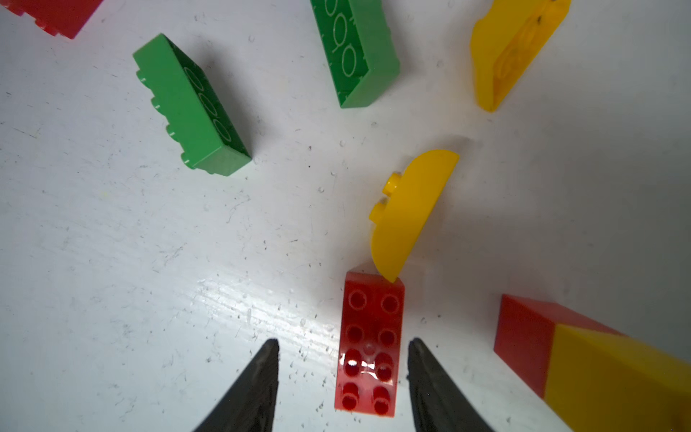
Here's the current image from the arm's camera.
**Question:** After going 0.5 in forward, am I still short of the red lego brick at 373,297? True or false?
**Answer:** True.

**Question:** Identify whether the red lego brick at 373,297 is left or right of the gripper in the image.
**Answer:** Right.

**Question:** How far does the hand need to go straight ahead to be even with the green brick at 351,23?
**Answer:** 8.1 cm.

